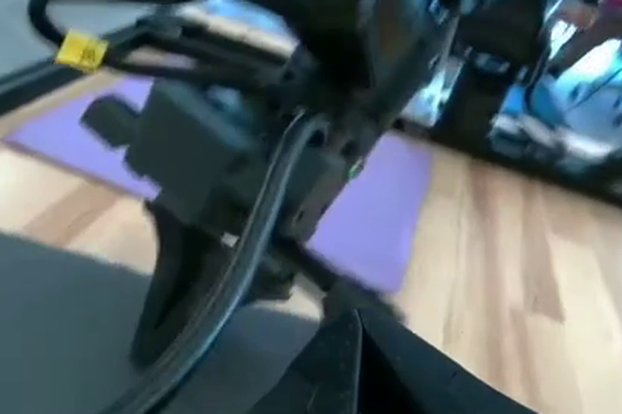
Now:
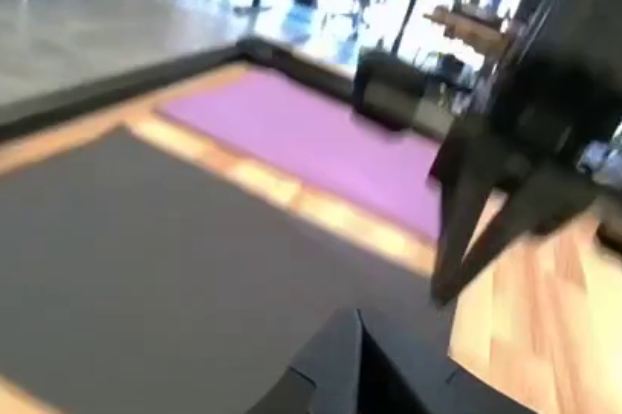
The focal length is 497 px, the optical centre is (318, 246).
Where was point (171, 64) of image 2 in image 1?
[38, 70]
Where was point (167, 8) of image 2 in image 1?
out of view
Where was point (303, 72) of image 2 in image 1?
[224, 51]
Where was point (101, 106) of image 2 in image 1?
out of view
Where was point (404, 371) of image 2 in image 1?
on the gripper
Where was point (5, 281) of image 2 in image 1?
out of view
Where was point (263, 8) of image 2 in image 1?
out of view
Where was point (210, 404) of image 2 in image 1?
out of view
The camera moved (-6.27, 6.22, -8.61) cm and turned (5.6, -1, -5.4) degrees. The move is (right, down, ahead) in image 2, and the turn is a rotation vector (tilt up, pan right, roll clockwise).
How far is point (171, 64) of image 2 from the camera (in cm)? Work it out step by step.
Same point in image 1: (38, 70)
Lens distortion: small
Corrected for the turn = (38, 70) rotated by (-5.6, 1, 5.4) degrees = (73, 100)
Parallax in x = 73 - 171 = -98 px
Pixels from centre = 73 - 318 = -245 px
Depth = (focal length · move right - pixels from centre · move ahead) / parallax = (497 · (-6.27) - (-245) · (-8.61)) / (-98) = (-3116.19 - 2109.45) / (-98) = -5225.64 / (-98) = 53.3 cm
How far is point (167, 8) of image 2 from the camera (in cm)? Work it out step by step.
Same point in image 1: out of view, so can't triangulate
Estimated depth ≈ 376.0 cm
